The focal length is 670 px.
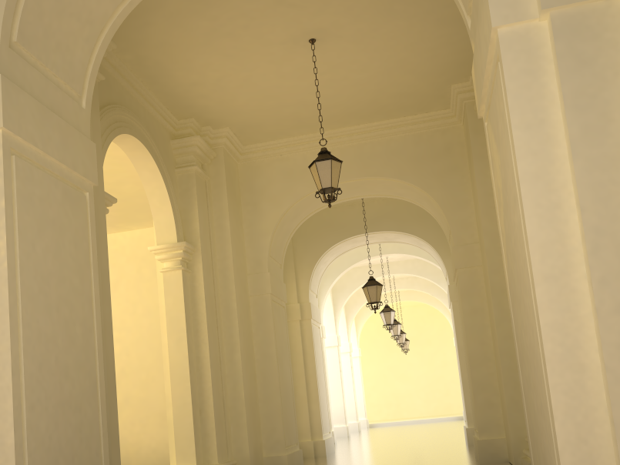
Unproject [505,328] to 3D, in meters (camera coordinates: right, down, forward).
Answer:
(3.27, 1.61, 11.33)

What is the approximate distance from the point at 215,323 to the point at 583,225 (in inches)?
342

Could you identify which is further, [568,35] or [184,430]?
[184,430]

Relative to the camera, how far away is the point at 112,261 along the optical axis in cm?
1898

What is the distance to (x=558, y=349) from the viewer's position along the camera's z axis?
405 cm

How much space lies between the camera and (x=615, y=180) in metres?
4.13

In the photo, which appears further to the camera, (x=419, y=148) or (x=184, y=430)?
(x=419, y=148)

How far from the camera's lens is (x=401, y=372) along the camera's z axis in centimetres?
3835

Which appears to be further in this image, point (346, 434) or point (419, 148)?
point (346, 434)

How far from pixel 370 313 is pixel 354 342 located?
5.50 feet

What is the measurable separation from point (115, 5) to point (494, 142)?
377cm

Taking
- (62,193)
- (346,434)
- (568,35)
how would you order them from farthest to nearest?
(346,434) → (62,193) → (568,35)

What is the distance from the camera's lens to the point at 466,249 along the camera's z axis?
12732mm

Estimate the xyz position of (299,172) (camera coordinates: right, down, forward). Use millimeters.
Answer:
(-206, -1185, 13728)

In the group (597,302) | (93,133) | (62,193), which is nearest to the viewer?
(597,302)

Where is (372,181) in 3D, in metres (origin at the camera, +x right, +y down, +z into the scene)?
(1.23, -0.99, 13.71)

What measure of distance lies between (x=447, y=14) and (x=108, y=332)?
6.46 metres

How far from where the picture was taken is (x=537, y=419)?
15.1 feet

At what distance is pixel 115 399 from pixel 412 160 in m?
7.80

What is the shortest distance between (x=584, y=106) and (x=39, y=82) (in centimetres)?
425

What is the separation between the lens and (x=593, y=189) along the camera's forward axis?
4.14m

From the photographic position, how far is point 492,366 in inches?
480

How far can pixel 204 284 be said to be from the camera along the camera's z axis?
38.4 ft
